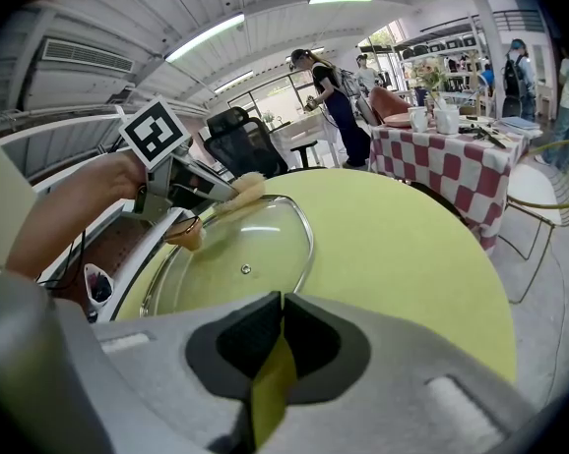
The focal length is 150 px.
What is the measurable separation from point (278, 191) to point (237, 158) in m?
0.958

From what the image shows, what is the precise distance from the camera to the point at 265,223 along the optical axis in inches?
9.00

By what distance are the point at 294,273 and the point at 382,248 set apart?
0.280 ft

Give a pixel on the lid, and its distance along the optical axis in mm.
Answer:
(246, 244), 209 mm

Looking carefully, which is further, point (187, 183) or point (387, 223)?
point (187, 183)

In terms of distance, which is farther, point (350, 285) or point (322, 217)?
point (322, 217)

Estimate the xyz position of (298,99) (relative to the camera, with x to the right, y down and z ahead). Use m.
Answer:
(0.502, -4.245, 3.987)

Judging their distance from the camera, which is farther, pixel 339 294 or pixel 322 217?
pixel 322 217

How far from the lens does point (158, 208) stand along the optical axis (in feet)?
0.565

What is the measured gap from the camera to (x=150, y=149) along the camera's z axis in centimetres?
11.9

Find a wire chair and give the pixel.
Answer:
[552,184]

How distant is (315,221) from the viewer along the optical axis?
7.30 inches

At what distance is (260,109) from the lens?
3.972 m

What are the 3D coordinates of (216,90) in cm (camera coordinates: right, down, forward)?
(-192.7, -383.6, 301.0)

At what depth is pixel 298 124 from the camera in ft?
4.664

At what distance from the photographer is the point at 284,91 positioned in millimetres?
3793

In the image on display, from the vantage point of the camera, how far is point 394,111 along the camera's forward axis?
29.45 inches

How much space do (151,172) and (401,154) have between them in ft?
2.699

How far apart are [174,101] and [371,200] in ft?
14.250
